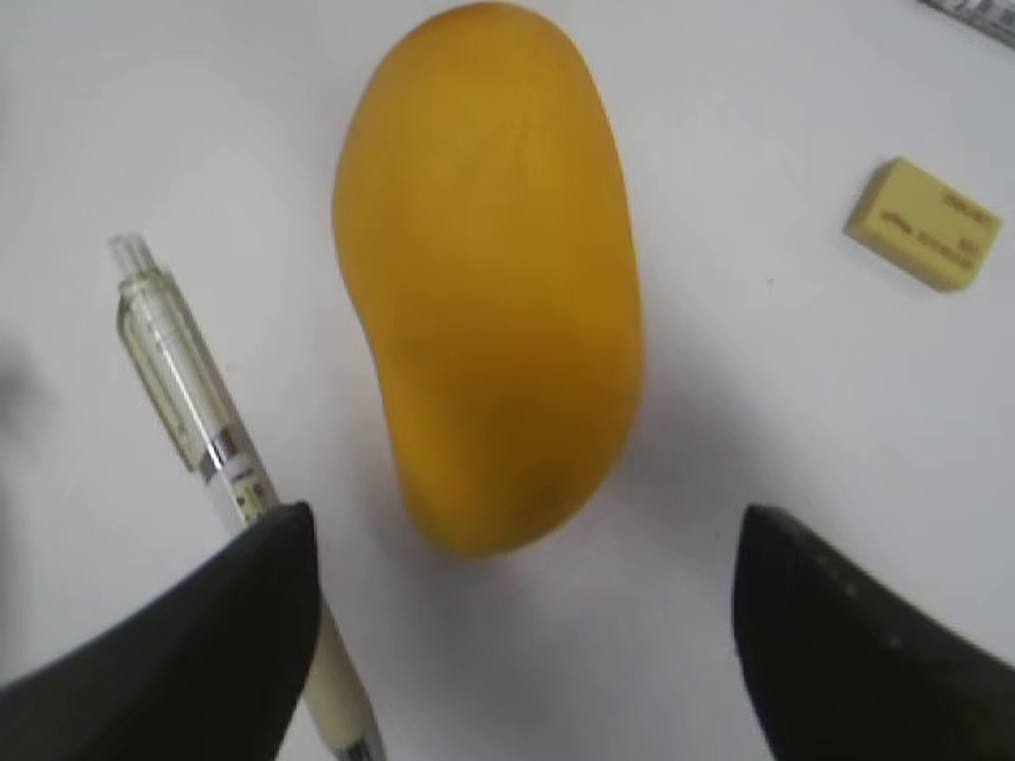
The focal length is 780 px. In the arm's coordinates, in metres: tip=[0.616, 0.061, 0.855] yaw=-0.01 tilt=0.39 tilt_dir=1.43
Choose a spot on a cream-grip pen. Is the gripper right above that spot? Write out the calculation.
Cream-grip pen: pixel (164, 341)
Going straight down, the gripper lands at: (512, 532)
Error right in the picture: about -0.081 m
Error up in the picture: about 0.038 m
Picture right, in the arm's axes = (cos(yaw), sin(yaw)) = (cos(-0.01), sin(-0.01)) = (1.000, -0.010)
Picture up, in the arm's axes = (-sin(yaw), cos(yaw)) = (0.010, 1.000)
Move = error right * picture right + error up * picture up = -0.081 * (1.000, -0.010) + 0.038 * (0.010, 1.000) = (-0.081, 0.039) m
Goal = tip + move = (0.616, 0.061) + (-0.081, 0.039) = (0.535, 0.100) m
Length of the move = sqrt((-0.081)^2 + 0.039^2) = 0.090 m
Lined up (within 0.02 m)? 0.090 >= 0.02, so no
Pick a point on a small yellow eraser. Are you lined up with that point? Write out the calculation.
Small yellow eraser: pixel (911, 217)
Going straight down, the gripper lands at: (512, 532)
Error right in the picture: about 0.102 m
Error up in the picture: about 0.071 m
Picture right, in the arm's axes = (cos(yaw), sin(yaw)) = (cos(-0.01), sin(-0.01)) = (1.000, -0.010)
Picture up, in the arm's axes = (-sin(yaw), cos(yaw)) = (0.010, 1.000)
Move = error right * picture right + error up * picture up = 0.102 * (1.000, -0.010) + 0.071 * (0.010, 1.000) = (0.103, 0.070) m
Goal = tip + move = (0.616, 0.061) + (0.103, 0.070) = (0.719, 0.131) m
Length of the move = sqrt(0.103^2 + 0.070^2) = 0.125 m
Lined up (within 0.02 m)? 0.125 >= 0.02, so no
